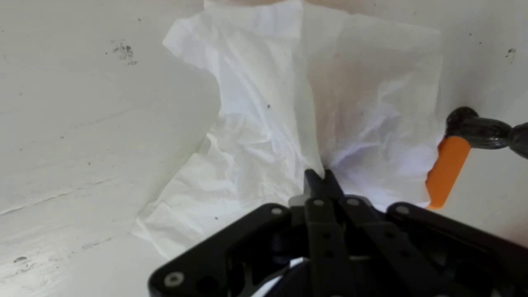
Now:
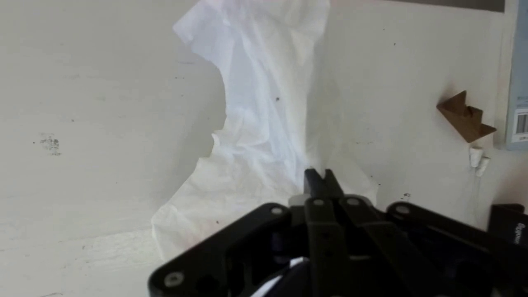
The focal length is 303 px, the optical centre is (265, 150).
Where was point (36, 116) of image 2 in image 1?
[100, 20]
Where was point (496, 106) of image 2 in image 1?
out of view
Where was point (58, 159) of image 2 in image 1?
[136, 69]
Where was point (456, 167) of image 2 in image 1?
out of view
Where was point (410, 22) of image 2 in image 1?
out of view
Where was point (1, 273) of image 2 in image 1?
[113, 204]
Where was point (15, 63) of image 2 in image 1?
out of view
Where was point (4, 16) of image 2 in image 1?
out of view
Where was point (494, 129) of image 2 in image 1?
out of view
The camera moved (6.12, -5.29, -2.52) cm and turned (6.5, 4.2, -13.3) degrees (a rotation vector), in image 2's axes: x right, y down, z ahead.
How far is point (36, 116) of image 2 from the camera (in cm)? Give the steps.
Same point in image 1: (100, 20)
Lens distortion: small
Corrected for the turn = (100, 20) rotated by (-6.5, -4.2, 13.3) degrees = (110, 19)
Disparity in y = 19 - 116 = -97 px
Pixels from centre = 19 - 150 = -131 px
Depth = (focal length · move down - pixels from centre · move ahead) / disparity = (303 · (-5.29) - (-131) · (-2.52)) / (-97) = (-1602.87 - 330.12) / (-97) = -1932.99 / (-97) = 19.9 cm
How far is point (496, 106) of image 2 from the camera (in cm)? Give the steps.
Same point in image 1: out of view, so can't triangulate
Depth ≈ 33.1 cm
